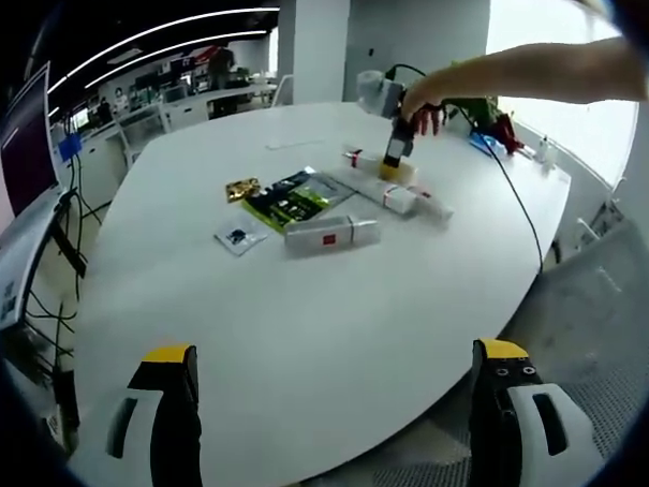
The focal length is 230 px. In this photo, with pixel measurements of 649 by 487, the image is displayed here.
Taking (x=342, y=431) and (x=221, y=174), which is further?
(x=221, y=174)

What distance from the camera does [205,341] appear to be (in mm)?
188

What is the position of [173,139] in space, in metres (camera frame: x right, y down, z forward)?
(-0.604, -0.402, 0.682)

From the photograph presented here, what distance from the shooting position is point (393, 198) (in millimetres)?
325

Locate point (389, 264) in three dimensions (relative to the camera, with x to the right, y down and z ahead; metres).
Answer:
(0.079, 0.026, 0.267)

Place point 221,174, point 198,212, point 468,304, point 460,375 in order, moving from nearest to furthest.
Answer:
point 460,375 < point 468,304 < point 198,212 < point 221,174

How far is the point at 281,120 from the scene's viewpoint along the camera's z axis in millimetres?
753

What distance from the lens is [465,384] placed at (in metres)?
0.155

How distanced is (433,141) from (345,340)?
0.737 metres

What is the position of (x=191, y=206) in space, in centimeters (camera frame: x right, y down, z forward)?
(-23.6, -6.4, 35.0)

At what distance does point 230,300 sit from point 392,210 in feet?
0.877

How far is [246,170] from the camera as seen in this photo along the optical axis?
1.448 ft

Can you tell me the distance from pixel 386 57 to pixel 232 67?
2.390 m

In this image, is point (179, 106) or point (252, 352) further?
point (179, 106)

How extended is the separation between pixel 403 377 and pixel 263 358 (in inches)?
5.03

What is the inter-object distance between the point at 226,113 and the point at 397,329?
12.428ft

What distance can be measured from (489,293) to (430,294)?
3.60 inches

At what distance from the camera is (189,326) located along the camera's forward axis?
0.197 meters

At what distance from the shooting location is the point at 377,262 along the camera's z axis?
269 millimetres

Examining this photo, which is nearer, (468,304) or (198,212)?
(468,304)

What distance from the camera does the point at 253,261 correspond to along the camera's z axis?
0.267 meters

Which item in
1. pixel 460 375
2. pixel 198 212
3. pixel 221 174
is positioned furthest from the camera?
pixel 221 174

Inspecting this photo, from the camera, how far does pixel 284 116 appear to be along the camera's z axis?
0.801m
